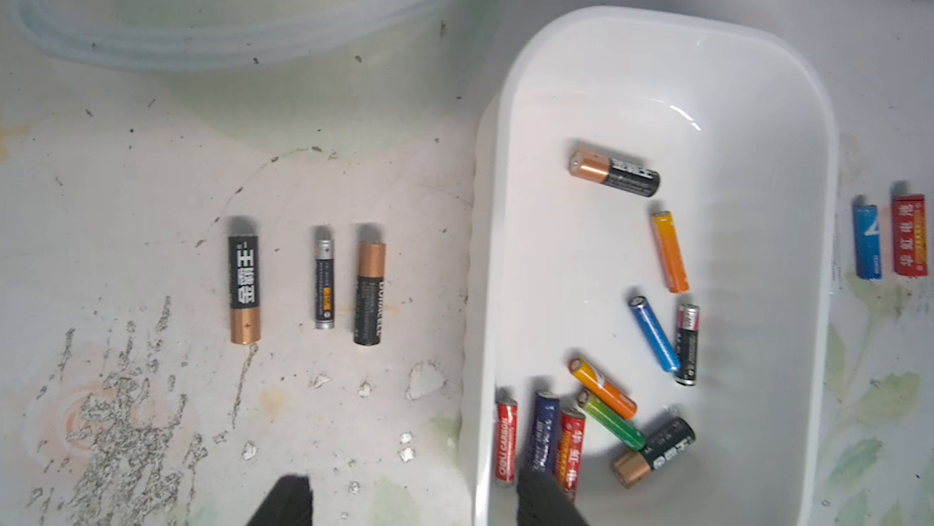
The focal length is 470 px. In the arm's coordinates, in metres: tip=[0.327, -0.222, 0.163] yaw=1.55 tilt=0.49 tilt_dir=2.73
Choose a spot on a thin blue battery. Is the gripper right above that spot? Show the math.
Thin blue battery: pixel (641, 307)
Spot straight below the gripper: (357, 313)
Gap right in the picture: about 0.156 m
Gap up in the picture: about -0.003 m
Picture right, in the arm's axes = (cos(yaw), sin(yaw)) = (cos(1.55), sin(1.55)) = (0.021, 1.000)
Picture up, in the arm's axes = (-sin(yaw), cos(yaw)) = (-1.000, 0.021)
Move = gap right * picture right + gap up * picture up = 0.156 * (0.021, 1.000) + (-0.003) * (-1.000, 0.021) = (0.006, 0.156) m
New position = tip + move = (0.327, -0.222) + (0.006, 0.156) = (0.333, -0.066) m
Length of the move = sqrt(0.006^2 + 0.156^2) = 0.156 m
Lined up (within 0.02 m)? 0.156 >= 0.02, so no
